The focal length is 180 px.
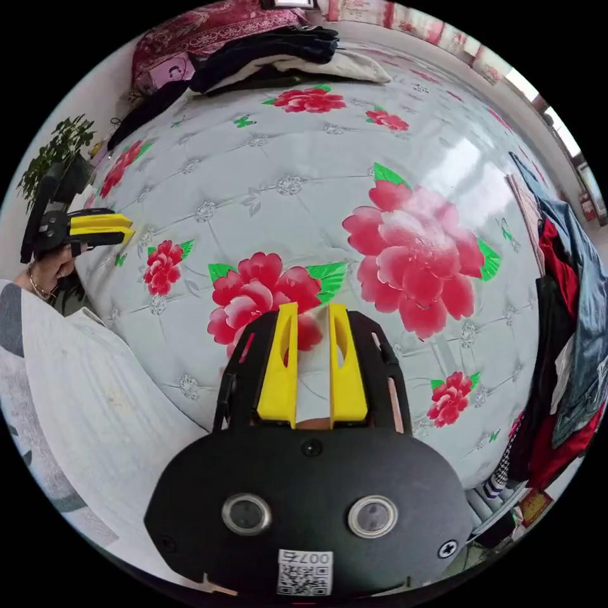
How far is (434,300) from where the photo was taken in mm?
124

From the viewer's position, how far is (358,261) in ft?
0.433

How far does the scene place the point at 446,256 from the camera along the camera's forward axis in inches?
4.95

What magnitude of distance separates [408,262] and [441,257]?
0.123ft

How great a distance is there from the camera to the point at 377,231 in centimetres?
13.3

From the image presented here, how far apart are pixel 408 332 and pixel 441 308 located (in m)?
0.039

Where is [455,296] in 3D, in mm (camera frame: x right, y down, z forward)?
(134, -11, 122)

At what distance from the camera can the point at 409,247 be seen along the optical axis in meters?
0.129

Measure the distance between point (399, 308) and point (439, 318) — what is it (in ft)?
0.134

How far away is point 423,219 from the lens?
0.130 metres

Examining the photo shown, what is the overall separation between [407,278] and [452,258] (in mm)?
58

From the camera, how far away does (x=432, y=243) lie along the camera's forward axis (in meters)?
0.128

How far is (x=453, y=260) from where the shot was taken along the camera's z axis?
4.91 inches

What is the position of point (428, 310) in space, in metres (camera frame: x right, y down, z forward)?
(0.103, 0.001, 0.124)

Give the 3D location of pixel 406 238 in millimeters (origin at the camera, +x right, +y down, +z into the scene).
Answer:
(89, -61, 130)

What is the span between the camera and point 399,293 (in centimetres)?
12.8
